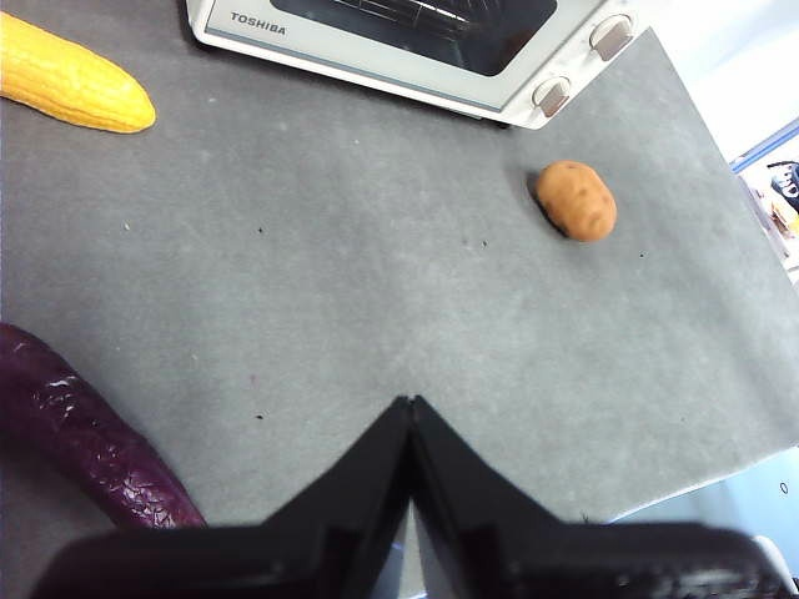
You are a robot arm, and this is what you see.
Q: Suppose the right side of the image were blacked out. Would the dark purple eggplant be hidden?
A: no
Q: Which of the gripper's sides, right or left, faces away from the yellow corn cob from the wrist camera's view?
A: right
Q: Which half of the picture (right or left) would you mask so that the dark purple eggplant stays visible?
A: right
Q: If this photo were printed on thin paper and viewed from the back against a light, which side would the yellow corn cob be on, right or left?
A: right
